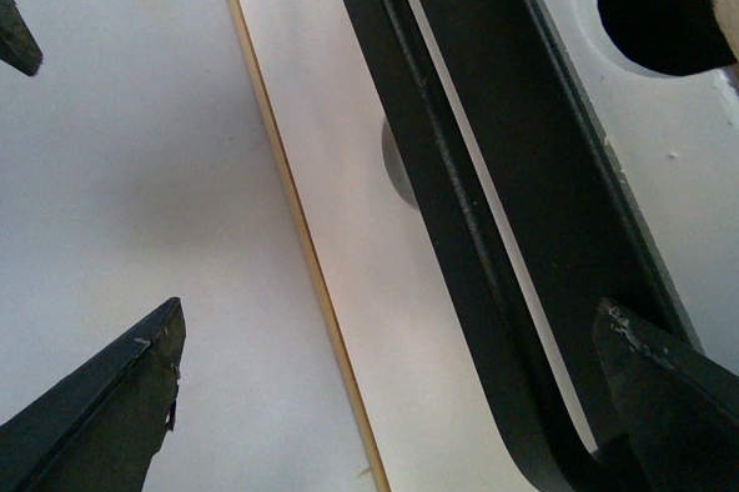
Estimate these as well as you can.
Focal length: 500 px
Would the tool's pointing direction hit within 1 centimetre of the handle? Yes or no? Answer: no
